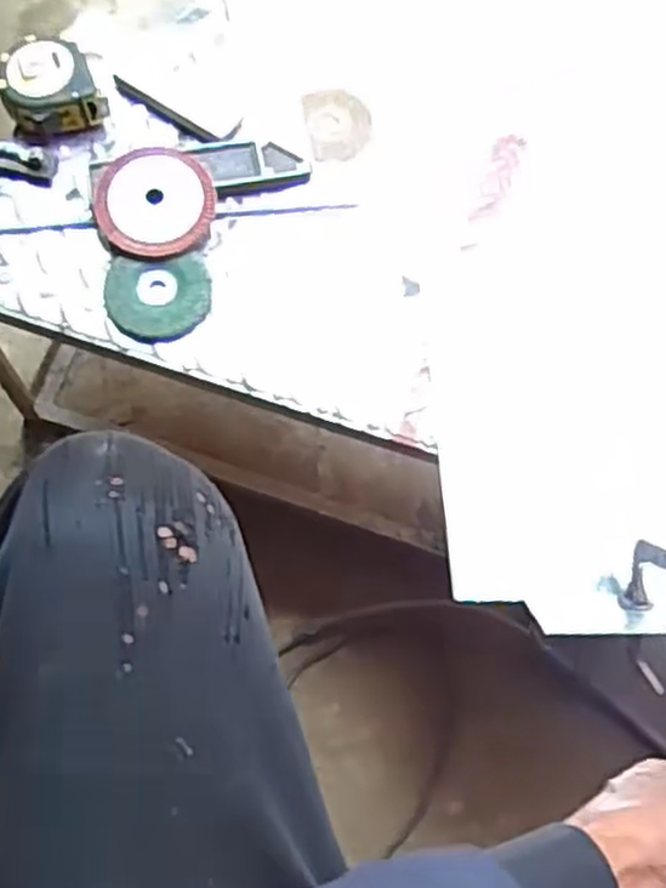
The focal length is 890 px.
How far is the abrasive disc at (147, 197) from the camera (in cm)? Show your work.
Edges: (91, 204), (217, 204)
Real size ≈ 10.1 cm
Size in the image = 217 - 91 = 126 px
Distance from the camera = focal length · real size / size in the image = 890 · 10.1 / 126 = 71.3 cm
